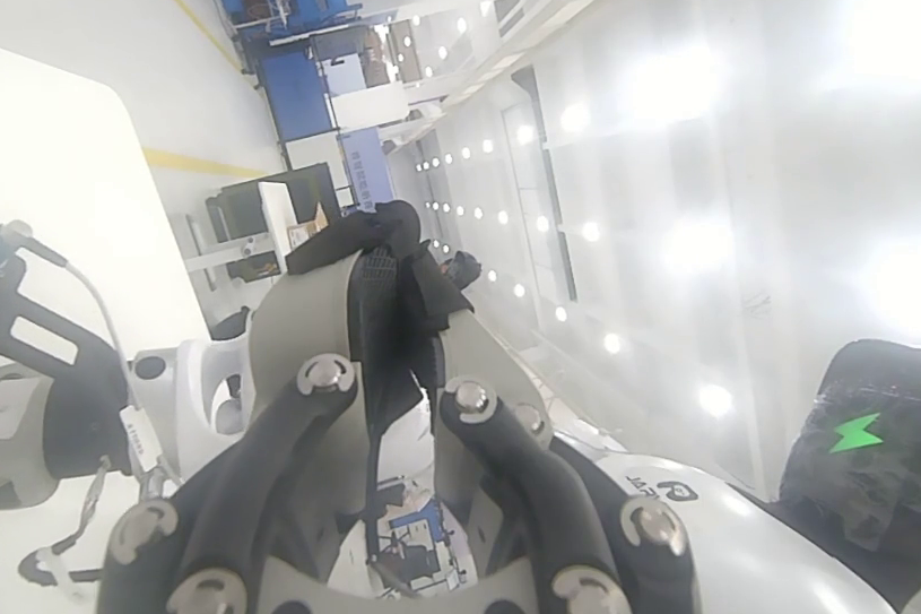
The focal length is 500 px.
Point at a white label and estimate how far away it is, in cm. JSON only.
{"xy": [145, 444], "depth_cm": 25.4}
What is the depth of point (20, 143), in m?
0.543
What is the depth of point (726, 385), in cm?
443.8
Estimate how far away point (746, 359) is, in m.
4.208
